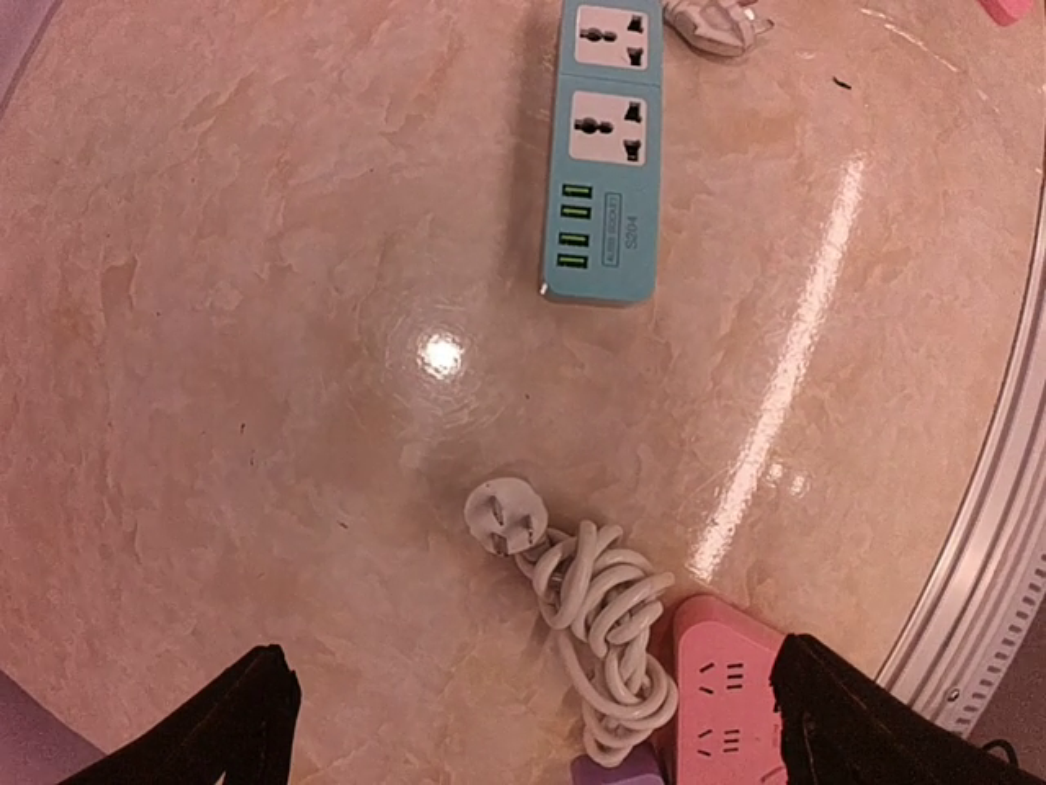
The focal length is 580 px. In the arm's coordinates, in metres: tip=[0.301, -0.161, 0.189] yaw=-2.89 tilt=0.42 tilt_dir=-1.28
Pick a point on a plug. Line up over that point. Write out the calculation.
Plug: at (507, 515)
Going straight down, the gripper lands at: (534, 506)
Error right in the image ≈ -0.011 m
Error up in the image ≈ -0.003 m
Image right, in the arm's axes = (cos(yaw), sin(yaw)) = (cos(-2.89), sin(-2.89)) = (-0.969, -0.249)
Image up, in the arm's axes = (-sin(yaw), cos(yaw)) = (0.249, -0.969)
Move = error right * image right + error up * image up = -0.011 * (-0.969, -0.249) + (-0.003) * (0.249, -0.969) = (0.010, 0.006) m
Goal = tip + move = (0.301, -0.161) + (0.010, 0.006) = (0.311, -0.155) m
Distance to move = sqrt(0.010^2 + 0.006^2) = 0.012 m
Lined up already (within 0.02 m)? 0.012 < 0.02, so yes
